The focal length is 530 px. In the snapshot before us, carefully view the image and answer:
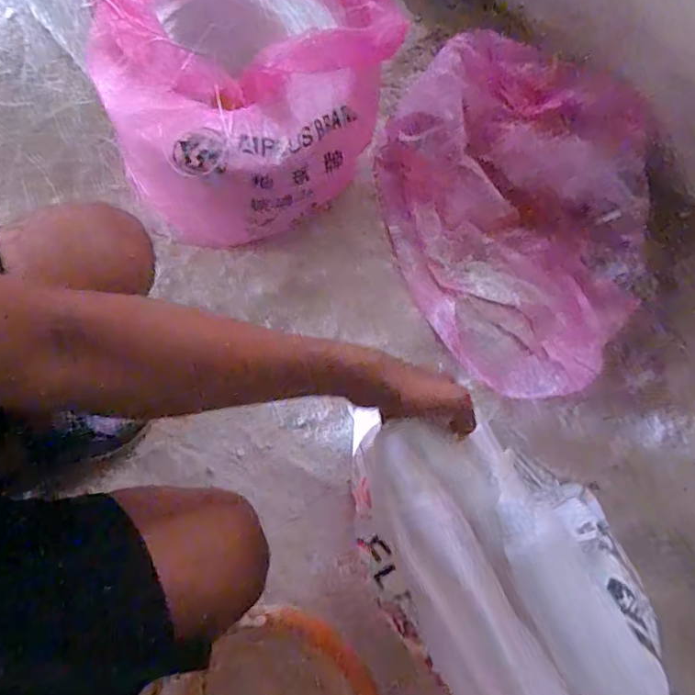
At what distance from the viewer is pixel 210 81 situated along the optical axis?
557 mm

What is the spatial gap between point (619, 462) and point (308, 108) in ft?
2.357

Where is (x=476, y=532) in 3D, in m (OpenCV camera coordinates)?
(0.108, 0.154, 0.485)

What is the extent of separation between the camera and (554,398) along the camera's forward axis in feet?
2.741

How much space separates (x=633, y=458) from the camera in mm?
880

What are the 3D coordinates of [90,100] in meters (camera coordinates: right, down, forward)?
(-0.419, -0.401, 0.783)

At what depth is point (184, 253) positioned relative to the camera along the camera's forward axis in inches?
31.90

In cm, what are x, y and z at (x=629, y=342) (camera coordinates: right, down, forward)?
(45.5, -1.3, 89.4)

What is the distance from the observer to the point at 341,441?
0.793m

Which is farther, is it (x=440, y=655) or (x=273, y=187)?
(x=273, y=187)

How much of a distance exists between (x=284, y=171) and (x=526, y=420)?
0.539 m

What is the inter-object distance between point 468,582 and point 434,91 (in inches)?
26.97

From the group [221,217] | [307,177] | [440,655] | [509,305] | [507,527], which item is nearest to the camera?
[507,527]

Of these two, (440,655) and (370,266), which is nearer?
(440,655)

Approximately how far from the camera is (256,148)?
0.563 meters

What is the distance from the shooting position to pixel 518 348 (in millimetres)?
854

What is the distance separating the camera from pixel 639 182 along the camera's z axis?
800 millimetres

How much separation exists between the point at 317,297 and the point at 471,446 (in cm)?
45.7

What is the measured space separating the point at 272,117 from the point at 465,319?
17.71 inches

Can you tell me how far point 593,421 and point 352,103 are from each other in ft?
2.014

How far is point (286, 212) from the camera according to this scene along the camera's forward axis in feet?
2.317

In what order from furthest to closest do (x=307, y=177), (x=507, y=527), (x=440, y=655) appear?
(x=307, y=177)
(x=440, y=655)
(x=507, y=527)

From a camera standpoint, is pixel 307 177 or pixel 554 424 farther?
pixel 554 424
